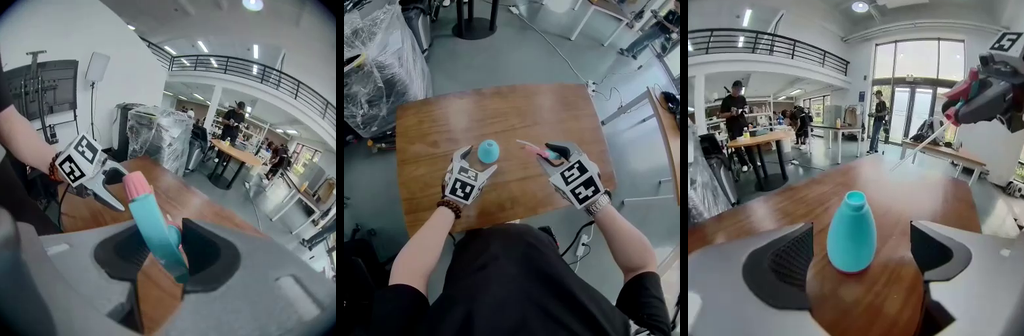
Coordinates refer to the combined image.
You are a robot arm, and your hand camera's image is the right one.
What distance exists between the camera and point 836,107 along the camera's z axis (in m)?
4.755

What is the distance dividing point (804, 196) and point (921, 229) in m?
0.325

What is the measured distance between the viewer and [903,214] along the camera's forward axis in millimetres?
284

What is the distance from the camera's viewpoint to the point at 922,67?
274.9 cm

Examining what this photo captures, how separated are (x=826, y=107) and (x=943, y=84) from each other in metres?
4.773

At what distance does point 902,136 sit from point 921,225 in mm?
4467

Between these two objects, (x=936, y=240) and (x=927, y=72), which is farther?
(x=927, y=72)

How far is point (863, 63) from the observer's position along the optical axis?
3.705m

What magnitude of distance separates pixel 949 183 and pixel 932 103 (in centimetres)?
397.9

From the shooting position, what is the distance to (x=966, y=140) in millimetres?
2499

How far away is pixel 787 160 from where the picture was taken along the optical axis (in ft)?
7.958

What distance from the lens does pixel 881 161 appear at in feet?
2.132

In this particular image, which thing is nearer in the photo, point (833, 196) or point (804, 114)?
point (833, 196)

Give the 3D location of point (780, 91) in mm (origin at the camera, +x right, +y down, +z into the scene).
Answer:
(-3522, -3508, 4235)

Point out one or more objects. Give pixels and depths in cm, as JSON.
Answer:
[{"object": "teal spray bottle", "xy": [851, 233], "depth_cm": 12.4}]

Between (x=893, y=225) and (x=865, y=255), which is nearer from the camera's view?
(x=865, y=255)

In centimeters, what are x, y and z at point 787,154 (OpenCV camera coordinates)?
(-181.6, -35.4, 279.0)

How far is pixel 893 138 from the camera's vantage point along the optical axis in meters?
4.264
